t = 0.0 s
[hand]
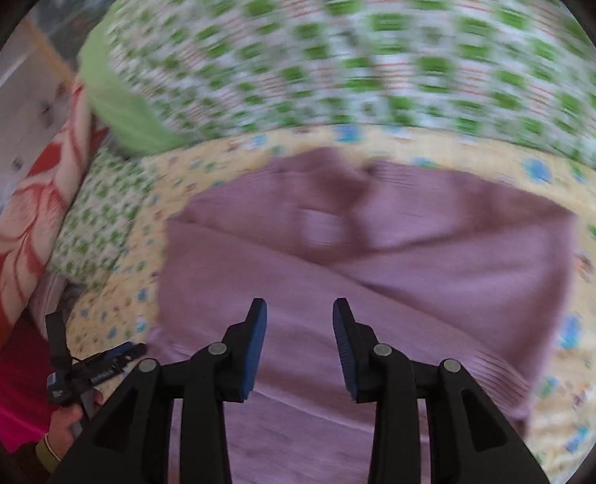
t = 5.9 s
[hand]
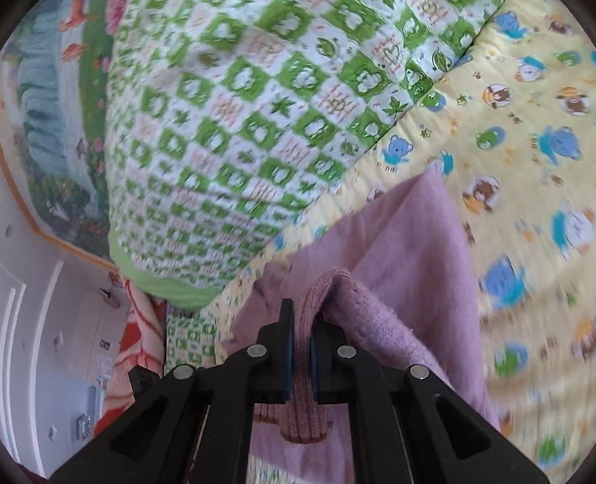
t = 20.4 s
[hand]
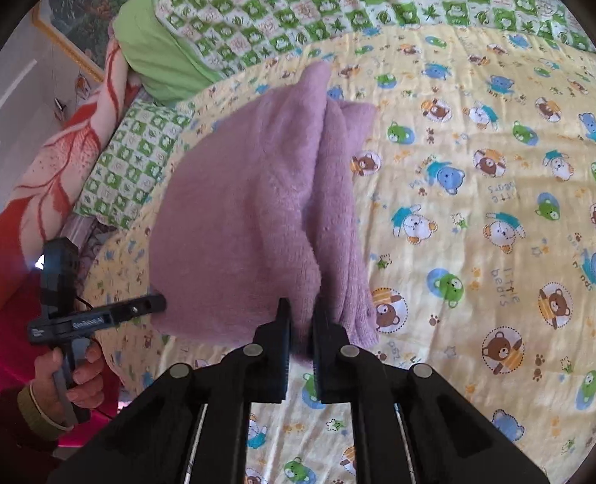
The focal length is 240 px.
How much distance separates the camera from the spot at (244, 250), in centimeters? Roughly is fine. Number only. 16
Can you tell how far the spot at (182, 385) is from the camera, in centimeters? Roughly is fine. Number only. 6
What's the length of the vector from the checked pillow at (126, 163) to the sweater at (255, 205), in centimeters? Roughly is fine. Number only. 51
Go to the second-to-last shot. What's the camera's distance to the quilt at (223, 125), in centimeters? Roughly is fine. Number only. 24
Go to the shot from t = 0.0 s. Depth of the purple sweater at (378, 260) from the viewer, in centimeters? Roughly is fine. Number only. 18
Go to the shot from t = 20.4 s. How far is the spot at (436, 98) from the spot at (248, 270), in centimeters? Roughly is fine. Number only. 24
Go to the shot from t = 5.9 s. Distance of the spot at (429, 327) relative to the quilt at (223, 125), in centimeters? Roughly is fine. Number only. 28
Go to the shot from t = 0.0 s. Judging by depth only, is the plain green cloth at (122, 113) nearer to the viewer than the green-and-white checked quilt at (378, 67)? No
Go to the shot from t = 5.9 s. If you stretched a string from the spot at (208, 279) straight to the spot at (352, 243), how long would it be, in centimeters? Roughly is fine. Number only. 47
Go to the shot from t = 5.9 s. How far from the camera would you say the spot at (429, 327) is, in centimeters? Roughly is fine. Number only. 13
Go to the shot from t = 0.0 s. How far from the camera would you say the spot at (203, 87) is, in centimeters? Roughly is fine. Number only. 29
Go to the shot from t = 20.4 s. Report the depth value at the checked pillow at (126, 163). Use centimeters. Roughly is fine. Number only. 45
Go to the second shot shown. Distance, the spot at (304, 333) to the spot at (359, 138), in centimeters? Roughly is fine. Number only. 23
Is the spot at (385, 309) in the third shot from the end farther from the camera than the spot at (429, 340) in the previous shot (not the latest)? Yes
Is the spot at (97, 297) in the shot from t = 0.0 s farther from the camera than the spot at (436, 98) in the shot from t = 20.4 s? Yes
